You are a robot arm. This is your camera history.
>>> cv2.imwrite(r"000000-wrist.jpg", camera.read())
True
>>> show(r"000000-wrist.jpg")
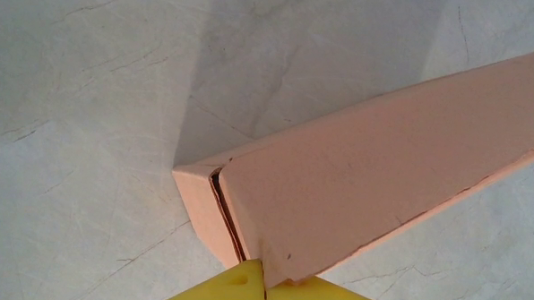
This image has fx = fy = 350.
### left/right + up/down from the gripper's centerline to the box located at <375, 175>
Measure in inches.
1.2 inches right and 0.9 inches up.

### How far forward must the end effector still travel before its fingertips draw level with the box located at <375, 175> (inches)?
Around 0.7 inches forward.

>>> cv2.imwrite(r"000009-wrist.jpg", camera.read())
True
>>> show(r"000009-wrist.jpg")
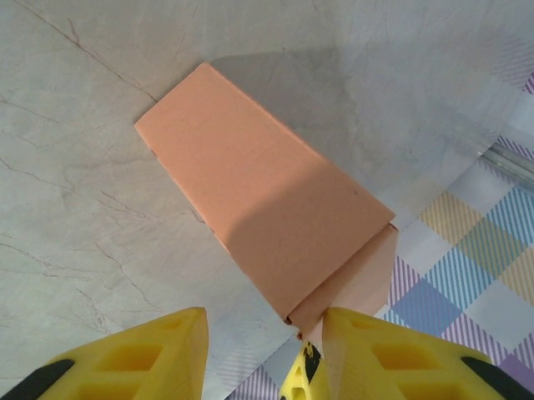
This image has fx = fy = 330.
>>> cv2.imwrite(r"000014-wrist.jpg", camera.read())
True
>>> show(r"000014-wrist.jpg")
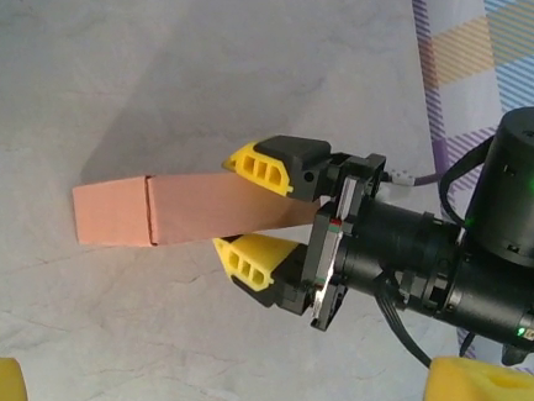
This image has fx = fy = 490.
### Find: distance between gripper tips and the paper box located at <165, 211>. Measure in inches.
Around 7.4 inches, I'd say.

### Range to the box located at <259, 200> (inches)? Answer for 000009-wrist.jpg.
4.0 inches.

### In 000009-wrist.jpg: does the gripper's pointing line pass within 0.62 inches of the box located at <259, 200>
No

